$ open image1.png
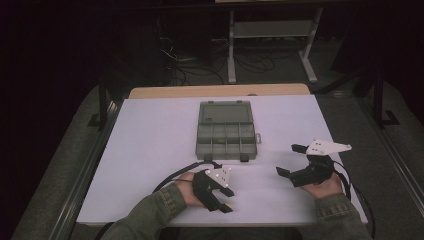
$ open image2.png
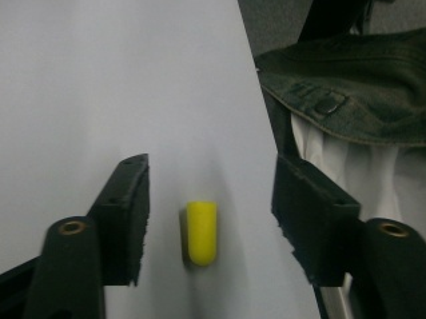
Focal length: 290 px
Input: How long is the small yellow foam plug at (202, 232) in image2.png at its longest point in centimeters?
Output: around 2.6 cm
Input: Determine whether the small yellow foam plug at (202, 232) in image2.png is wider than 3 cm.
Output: no
